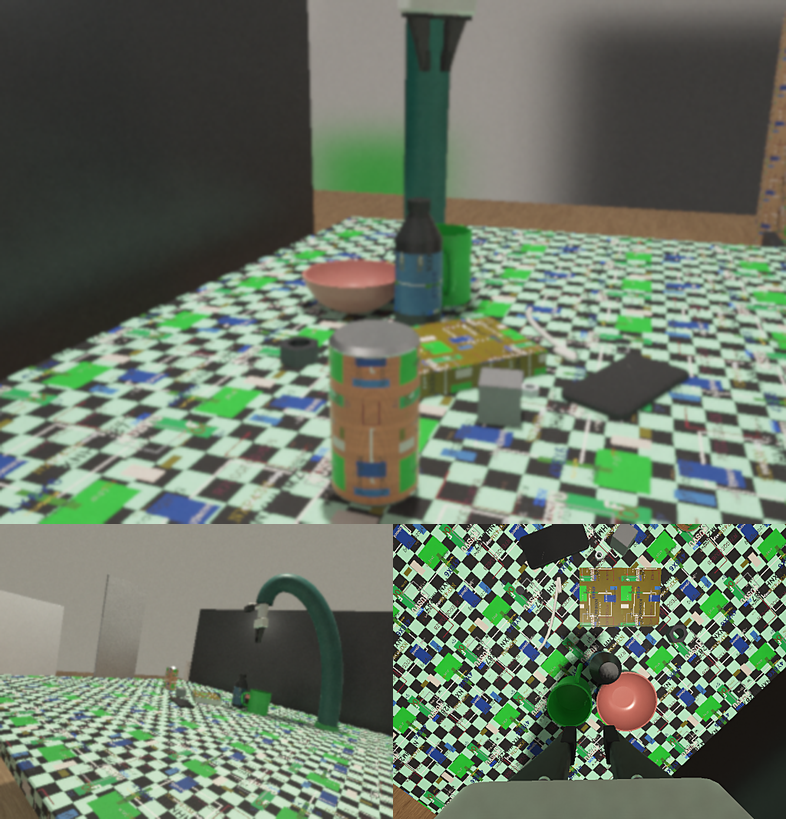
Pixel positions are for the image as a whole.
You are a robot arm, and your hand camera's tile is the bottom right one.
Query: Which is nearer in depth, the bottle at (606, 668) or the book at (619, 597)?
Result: The bottle is the nearer one.
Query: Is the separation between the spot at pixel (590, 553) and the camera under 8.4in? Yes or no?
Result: no
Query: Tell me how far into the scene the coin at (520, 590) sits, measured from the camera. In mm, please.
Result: 405mm from the camera.
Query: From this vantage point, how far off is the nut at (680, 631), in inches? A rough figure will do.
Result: Roughly 16in from the viewpoint.
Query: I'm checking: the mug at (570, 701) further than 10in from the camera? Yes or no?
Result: yes
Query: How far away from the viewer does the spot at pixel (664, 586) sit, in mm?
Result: I'd estimate 412mm.
